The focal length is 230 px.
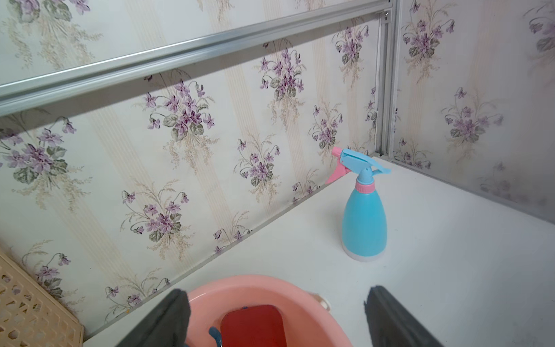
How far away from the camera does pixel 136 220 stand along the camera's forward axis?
43.7 centimetres

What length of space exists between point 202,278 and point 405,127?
0.674 metres

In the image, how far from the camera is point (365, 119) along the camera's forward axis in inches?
27.51

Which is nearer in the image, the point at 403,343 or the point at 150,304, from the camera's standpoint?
the point at 403,343

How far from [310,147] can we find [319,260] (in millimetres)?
278

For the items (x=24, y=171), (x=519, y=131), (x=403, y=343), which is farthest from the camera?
(x=519, y=131)

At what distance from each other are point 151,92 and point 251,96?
0.188 metres

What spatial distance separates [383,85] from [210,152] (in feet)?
1.736

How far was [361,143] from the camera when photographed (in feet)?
2.381

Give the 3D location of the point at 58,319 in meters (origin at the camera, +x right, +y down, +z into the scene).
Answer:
(-0.363, 0.226, 0.384)

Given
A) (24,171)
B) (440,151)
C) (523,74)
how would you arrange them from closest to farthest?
(24,171)
(523,74)
(440,151)

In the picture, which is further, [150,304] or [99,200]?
[150,304]

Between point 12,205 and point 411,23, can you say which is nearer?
point 12,205

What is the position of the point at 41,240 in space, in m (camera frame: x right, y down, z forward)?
(-0.379, 0.100, 0.370)

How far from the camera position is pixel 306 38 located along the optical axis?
505 millimetres

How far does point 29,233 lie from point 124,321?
211 mm

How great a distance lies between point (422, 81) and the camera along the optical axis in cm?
60.0

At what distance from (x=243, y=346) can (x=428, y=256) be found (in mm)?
364

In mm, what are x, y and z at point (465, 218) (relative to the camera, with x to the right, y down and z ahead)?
(385, 85, 467)

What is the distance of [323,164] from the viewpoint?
660mm

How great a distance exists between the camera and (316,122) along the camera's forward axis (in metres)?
0.603

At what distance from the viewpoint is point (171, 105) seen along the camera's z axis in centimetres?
40.8

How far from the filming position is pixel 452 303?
351mm
